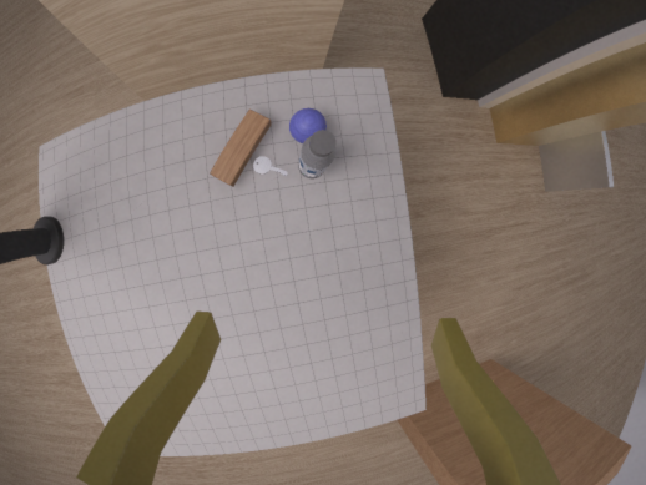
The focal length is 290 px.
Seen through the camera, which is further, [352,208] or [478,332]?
[478,332]

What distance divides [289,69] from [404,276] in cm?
92.8

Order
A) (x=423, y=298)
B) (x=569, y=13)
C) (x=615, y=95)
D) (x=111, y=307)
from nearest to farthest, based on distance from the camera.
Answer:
1. (x=111, y=307)
2. (x=569, y=13)
3. (x=615, y=95)
4. (x=423, y=298)

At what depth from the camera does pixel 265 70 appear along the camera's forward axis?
963mm

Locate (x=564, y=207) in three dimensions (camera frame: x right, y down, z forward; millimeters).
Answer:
(1662, -271, 1516)

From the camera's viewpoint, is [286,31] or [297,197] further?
[286,31]

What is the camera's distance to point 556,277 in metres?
1.539

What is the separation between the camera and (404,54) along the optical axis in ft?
4.288

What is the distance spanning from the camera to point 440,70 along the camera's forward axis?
4.228 feet

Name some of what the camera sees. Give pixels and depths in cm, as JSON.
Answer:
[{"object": "block", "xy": [241, 147], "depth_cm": 41.0}, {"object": "bottle", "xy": [317, 158], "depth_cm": 34.4}, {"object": "ball", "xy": [306, 124], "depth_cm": 39.3}, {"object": "key", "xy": [266, 166], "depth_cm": 44.1}]

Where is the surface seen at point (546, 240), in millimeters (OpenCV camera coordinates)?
(1456, -35, 1503)

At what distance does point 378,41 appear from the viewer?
1.285 metres

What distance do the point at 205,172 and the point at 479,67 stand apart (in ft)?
4.042

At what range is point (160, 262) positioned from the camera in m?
0.430

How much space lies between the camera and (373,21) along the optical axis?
1273 millimetres

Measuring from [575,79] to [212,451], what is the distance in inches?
68.76

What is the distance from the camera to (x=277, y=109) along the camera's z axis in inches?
17.32

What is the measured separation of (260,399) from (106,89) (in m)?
1.659
